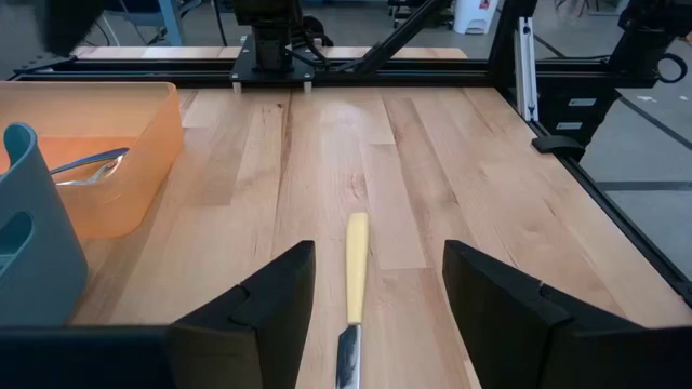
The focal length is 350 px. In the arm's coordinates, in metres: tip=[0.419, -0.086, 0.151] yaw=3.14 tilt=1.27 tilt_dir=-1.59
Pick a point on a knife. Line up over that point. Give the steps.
Knife: at (357, 230)
Spot straight below the gripper: below the picture
Gap right in the picture ≈ 0.003 m
Gap up in the picture ≈ 0.157 m
Picture right, in the arm's axes = (cos(yaw), sin(yaw)) = (cos(3.14), sin(3.14)) = (-1.000, 0.002)
Picture up, in the arm's axes = (-sin(yaw), cos(yaw)) = (-0.002, -1.000)
Move = gap right × picture right + gap up × picture up = 0.003 × (-1.000, 0.002) + 0.157 × (-0.002, -1.000) = (-0.003, -0.157) m
Target = tip + move = (0.419, -0.086) + (-0.003, -0.157) = (0.416, -0.243) m
Length of the move = √((-0.003)² + (-0.157)²) = 0.157 m
Lined up to begin with (within 0.02 m)? 0.157 ≥ 0.02, so no
